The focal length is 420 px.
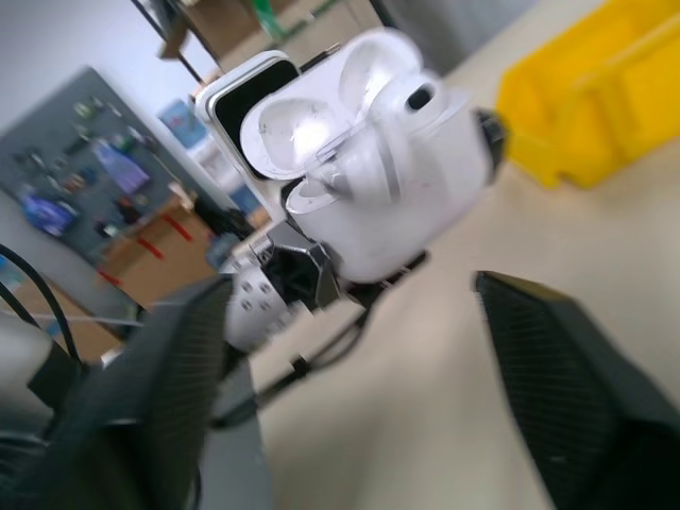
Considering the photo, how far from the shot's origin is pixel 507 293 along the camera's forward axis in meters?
0.088

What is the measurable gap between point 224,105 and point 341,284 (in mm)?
97

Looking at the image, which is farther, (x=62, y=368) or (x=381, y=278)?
(x=62, y=368)

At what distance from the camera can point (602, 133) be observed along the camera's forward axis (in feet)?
0.971

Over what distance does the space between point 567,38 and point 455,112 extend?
0.349 metres

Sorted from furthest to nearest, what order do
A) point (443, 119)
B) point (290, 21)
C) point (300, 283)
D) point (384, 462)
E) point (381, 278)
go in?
point (290, 21), point (384, 462), point (300, 283), point (381, 278), point (443, 119)

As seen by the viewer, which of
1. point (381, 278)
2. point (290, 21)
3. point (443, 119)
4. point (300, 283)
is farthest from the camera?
point (290, 21)

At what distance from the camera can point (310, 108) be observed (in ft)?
0.409

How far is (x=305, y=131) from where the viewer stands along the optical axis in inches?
4.96

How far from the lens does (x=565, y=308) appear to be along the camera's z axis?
0.073m

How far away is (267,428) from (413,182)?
285 millimetres

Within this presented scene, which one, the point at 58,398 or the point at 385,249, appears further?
the point at 58,398

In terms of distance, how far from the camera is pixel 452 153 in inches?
4.55

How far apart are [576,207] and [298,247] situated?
241 mm

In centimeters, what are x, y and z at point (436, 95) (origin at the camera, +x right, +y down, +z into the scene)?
(2.7, -4.2, 11.1)

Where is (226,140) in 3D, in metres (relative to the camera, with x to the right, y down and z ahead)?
(-0.050, -0.053, 0.196)

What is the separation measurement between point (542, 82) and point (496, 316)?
0.372 metres

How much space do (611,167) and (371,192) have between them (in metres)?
0.281

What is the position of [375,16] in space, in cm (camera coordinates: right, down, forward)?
(10.7, -59.6, 104.4)

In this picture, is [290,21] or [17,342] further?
[290,21]

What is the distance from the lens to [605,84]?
278mm

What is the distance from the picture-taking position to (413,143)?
0.112 meters

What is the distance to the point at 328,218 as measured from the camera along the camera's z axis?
0.127 metres
